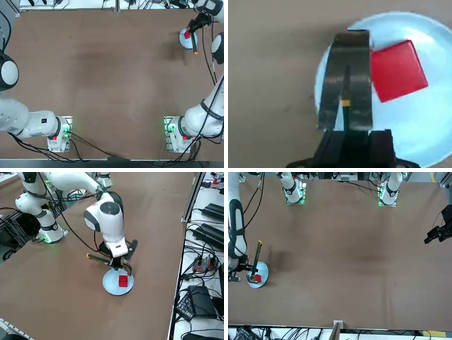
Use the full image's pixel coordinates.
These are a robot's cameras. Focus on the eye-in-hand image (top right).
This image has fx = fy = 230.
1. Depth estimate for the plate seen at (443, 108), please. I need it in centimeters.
Roughly 26.3 cm.
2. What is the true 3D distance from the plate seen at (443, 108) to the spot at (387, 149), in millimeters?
Best guess: 175 mm.
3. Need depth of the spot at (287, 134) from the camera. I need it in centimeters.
31.2 cm.
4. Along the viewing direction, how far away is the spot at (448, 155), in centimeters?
The depth is 26.2 cm.
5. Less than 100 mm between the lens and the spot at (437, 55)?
No.
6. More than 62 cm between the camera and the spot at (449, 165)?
No.
